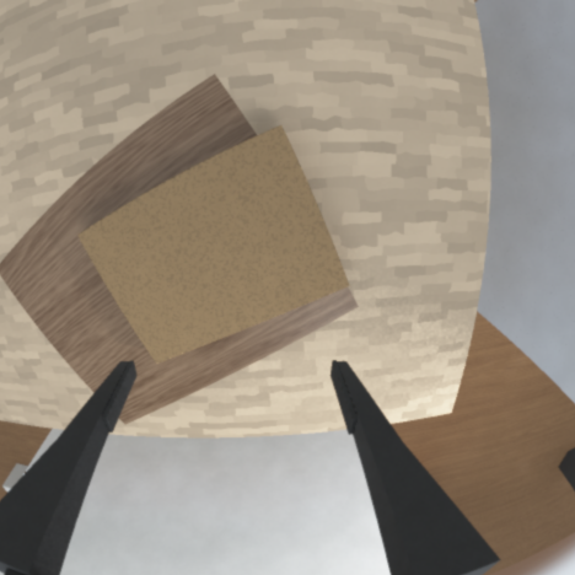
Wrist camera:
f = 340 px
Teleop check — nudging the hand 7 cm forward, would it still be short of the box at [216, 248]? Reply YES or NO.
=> YES
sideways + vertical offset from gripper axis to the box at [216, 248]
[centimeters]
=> 1.9 cm to the left, 1.9 cm up
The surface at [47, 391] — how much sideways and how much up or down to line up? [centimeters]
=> 26.4 cm to the left, 17.5 cm down
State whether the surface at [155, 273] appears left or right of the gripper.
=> Left
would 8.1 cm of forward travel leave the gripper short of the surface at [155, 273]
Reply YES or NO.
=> YES
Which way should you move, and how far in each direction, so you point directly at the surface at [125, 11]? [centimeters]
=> 10.4 cm to the left, 24.5 cm up
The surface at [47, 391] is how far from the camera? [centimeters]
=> ~38.1 cm
